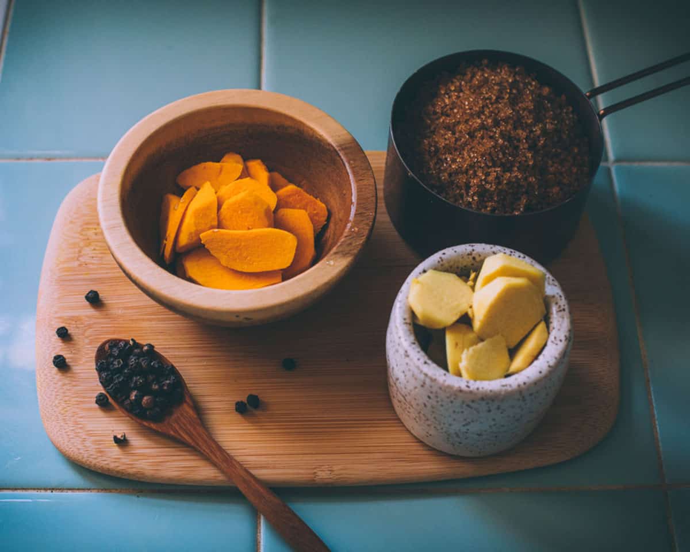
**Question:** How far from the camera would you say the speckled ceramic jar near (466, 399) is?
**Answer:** 0.350 metres

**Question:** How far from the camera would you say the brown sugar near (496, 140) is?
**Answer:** 0.396 metres

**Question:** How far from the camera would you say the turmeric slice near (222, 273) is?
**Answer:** 0.389 metres

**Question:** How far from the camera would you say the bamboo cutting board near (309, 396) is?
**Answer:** 0.397 metres

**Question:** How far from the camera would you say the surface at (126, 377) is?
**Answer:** 0.389 metres

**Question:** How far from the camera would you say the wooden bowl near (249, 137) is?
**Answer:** 0.419 metres

